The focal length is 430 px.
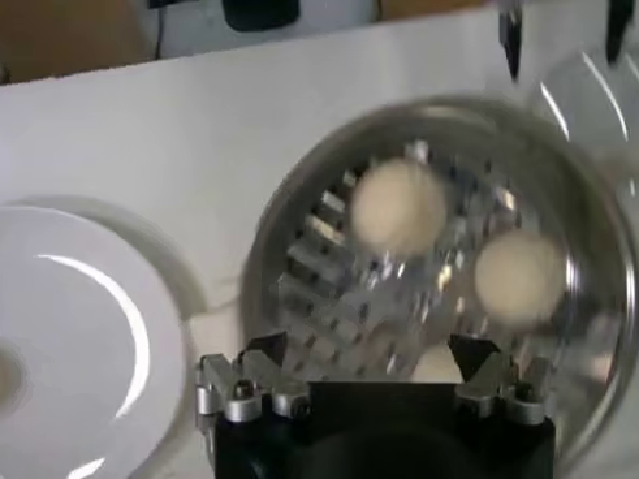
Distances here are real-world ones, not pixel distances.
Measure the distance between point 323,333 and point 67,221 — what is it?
29.7cm

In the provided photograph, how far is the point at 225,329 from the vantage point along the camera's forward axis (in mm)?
486

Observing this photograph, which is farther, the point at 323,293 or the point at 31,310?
the point at 31,310

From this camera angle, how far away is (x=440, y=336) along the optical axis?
0.36 metres

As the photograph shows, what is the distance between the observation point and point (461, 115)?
0.30 metres

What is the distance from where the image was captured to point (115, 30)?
1.14 metres

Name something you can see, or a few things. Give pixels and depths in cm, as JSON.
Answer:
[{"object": "steamer", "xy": [607, 246], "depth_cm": 30.7}]

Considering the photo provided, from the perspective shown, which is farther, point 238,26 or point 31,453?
point 238,26

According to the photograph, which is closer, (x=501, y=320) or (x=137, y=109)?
(x=501, y=320)

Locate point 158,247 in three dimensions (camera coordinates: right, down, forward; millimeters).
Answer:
(-175, 9, 478)

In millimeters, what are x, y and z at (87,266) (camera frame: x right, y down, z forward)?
(-243, 28, 466)

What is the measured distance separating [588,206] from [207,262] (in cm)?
37.4

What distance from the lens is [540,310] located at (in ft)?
1.06

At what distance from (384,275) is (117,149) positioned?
32.1cm

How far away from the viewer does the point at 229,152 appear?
0.48m

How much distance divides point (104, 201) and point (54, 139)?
8.0 cm

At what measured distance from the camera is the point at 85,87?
1.531 ft

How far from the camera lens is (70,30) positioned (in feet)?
3.76
